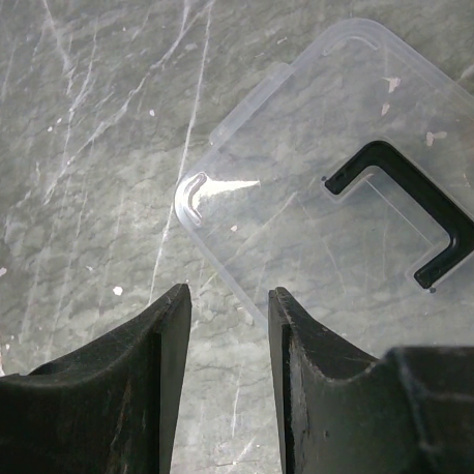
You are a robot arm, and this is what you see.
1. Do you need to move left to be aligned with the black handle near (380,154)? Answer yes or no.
no
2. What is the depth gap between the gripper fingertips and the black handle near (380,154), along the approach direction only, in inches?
3.8 inches
